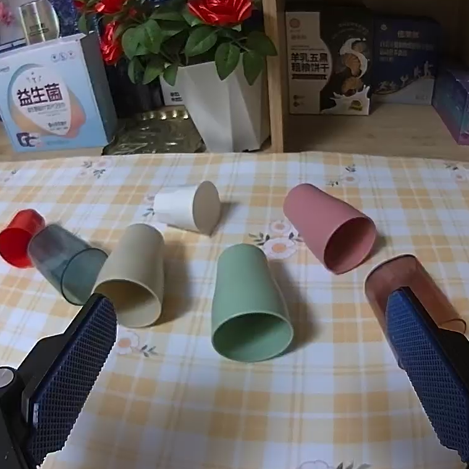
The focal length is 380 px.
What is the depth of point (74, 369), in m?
0.08
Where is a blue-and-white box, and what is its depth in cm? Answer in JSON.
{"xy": [49, 88], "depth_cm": 68.6}
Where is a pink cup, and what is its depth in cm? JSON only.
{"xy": [345, 247], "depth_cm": 43.2}
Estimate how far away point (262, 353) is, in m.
0.34
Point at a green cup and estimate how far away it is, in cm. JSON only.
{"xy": [252, 328], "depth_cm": 36.1}
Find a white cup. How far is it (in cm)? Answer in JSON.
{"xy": [193, 205], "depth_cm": 44.6}
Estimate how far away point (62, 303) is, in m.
0.40
